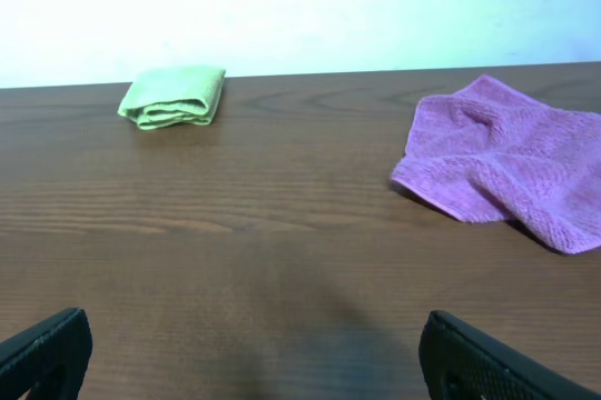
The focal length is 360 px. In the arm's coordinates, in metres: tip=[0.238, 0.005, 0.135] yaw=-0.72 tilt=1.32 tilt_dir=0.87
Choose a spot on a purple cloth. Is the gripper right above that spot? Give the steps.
Purple cloth: pixel (502, 162)
Going straight down, the gripper lands: below the image
Offset right in the image ≈ 0.234 m
Offset up in the image ≈ 0.236 m
Image right, in the arm's axes = (cos(yaw), sin(yaw)) = (cos(-0.72), sin(-0.72)) = (0.752, -0.659)
Image up, in the arm's axes = (-sin(yaw), cos(yaw)) = (0.659, 0.752)
Move = offset right · image right + offset up · image up = 0.234 · (0.752, -0.659) + 0.236 · (0.659, 0.752) = (0.331, 0.023) m
New position = tip + move = (0.238, 0.005) + (0.331, 0.023) = (0.569, 0.028) m
Length of the move = √(0.331² + 0.023²) = 0.332 m
Lined up (within 0.02 m)? 0.332 ≥ 0.02, so no
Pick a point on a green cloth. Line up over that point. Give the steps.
Green cloth: pixel (171, 98)
Going straight down, the gripper lands: below the image
Offset right in the image ≈ -0.106 m
Offset up in the image ≈ 0.375 m
Image right, in the arm's axes = (cos(yaw), sin(yaw)) = (cos(-0.72), sin(-0.72)) = (0.752, -0.659)
Image up, in the arm's axes = (-sin(yaw), cos(yaw)) = (0.659, 0.752)
Move = offset right · image right + offset up · image up = -0.106 · (0.752, -0.659) + 0.375 · (0.659, 0.752) = (0.167, 0.352) m
New position = tip + move = (0.238, 0.005) + (0.167, 0.352) = (0.405, 0.357) m
Length of the move = √(0.167² + 0.352²) = 0.390 m
Lined up already (within 0.02 m)? 0.390 ≥ 0.02, so no
